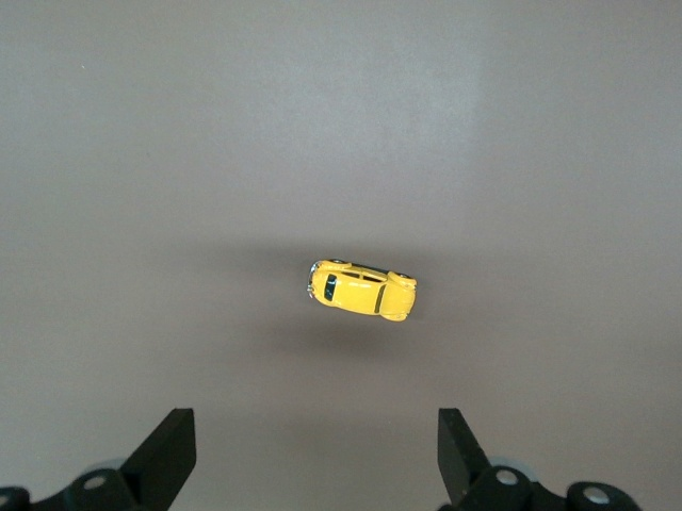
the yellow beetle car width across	4.5 centimeters
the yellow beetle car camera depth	39.7 centimeters
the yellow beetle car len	10.7 centimeters
